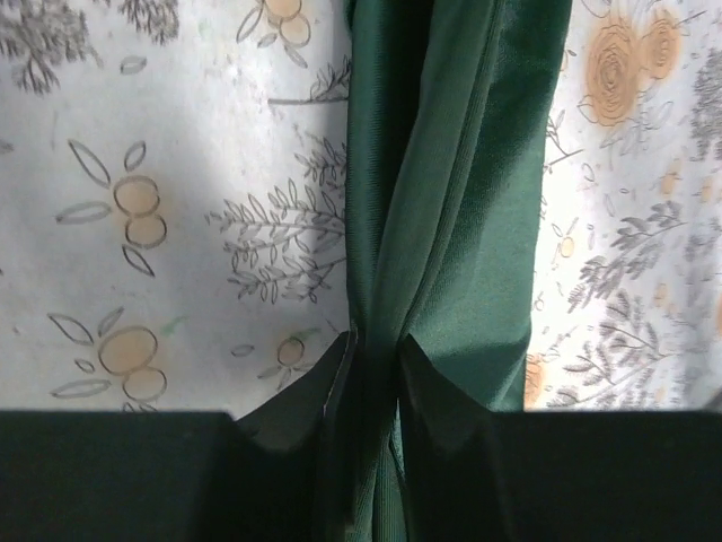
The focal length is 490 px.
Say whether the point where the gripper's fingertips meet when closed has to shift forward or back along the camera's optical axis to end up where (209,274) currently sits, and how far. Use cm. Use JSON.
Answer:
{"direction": "back", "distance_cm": 2.3}

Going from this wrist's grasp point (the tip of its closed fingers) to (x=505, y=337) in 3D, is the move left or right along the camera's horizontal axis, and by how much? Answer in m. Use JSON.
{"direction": "right", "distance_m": 0.048}

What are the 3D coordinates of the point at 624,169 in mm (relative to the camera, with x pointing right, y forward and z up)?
(124, 222, 48)

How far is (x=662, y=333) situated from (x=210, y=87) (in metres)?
0.277

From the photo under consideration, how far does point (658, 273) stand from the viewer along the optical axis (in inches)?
10.18

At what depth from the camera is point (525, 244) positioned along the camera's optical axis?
17.8 cm

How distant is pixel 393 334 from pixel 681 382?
270 mm

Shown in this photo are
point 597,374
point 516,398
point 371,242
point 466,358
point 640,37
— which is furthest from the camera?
point 597,374

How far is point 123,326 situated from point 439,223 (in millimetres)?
85

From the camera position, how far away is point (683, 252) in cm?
27.1

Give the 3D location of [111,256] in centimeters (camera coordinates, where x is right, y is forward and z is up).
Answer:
(-5.7, 11.3, 0.3)

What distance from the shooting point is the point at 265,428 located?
0.248 feet

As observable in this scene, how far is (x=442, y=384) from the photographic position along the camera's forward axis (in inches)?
3.84

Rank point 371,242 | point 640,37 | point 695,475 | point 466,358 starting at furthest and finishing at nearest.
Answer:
point 640,37 → point 466,358 → point 371,242 → point 695,475

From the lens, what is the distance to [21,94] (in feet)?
0.325

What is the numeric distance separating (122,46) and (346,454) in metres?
0.105

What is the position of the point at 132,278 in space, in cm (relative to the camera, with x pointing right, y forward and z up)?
(-5.4, 11.6, -0.2)

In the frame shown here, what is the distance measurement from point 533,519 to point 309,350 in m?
0.117

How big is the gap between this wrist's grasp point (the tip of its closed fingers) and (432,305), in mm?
21

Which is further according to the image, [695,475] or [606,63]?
[606,63]

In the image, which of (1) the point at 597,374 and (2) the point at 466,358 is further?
(1) the point at 597,374

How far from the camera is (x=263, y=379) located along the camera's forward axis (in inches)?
5.48

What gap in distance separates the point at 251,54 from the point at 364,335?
78 mm

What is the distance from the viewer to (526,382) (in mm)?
209

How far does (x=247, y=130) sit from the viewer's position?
0.125 m

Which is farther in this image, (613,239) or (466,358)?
(613,239)

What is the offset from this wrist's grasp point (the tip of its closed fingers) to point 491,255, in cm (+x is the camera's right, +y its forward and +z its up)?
(4.1, 1.9, 2.6)
